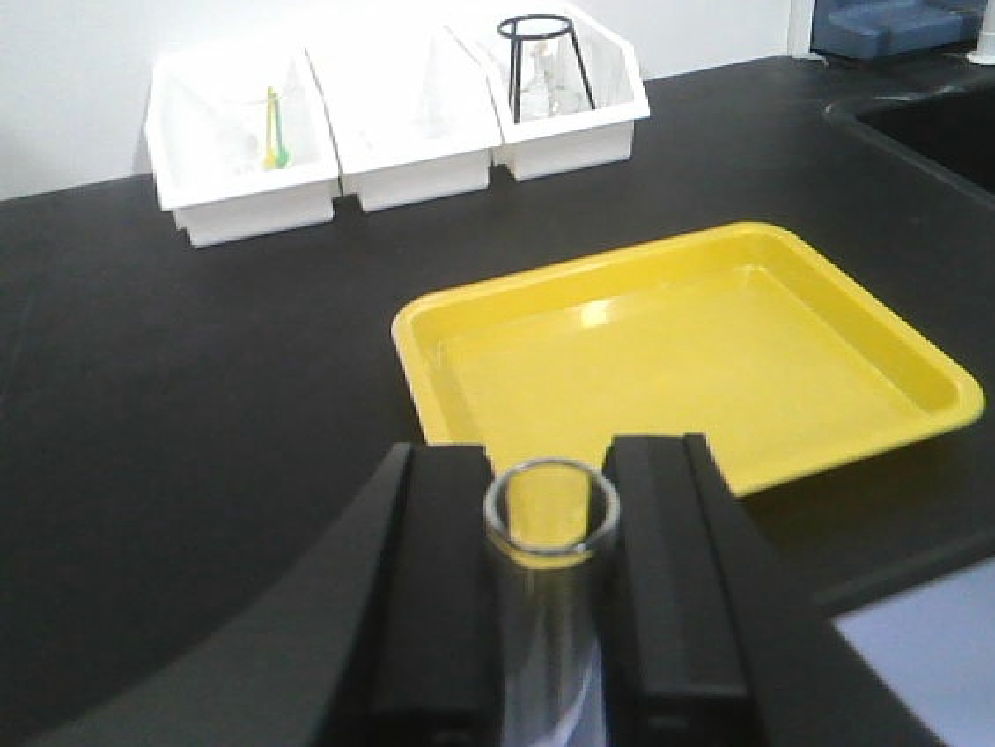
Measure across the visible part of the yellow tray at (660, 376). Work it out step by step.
Actual span ≈ 33.1 cm
Endpoints: (425, 432), (900, 320)
Span in pixels = sqrt((900 - 425)^2 + (432 - 320)^2) = 488 px
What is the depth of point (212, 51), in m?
0.93
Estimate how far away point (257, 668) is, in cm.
7.2
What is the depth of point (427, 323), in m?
0.65
